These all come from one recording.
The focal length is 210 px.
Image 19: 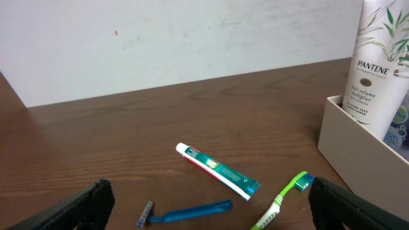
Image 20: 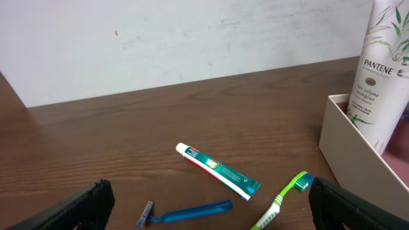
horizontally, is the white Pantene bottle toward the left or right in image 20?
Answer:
right
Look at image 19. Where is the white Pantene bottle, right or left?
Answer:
right
